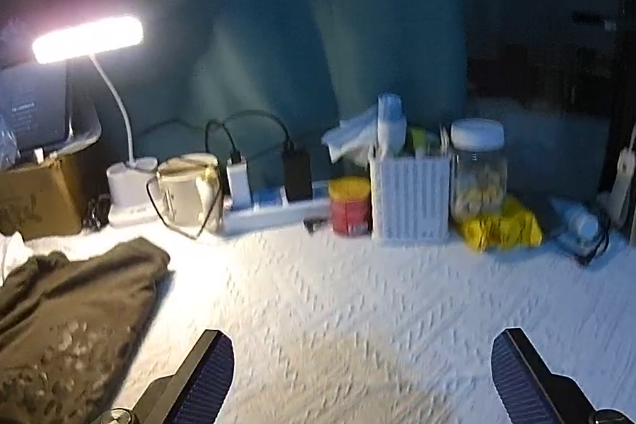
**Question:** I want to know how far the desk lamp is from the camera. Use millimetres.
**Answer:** ~420 mm

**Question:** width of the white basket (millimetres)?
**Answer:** ~93 mm

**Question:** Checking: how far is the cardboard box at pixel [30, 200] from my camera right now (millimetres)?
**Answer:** ~512 mm

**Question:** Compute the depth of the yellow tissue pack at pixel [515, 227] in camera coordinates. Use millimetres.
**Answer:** ~485 mm

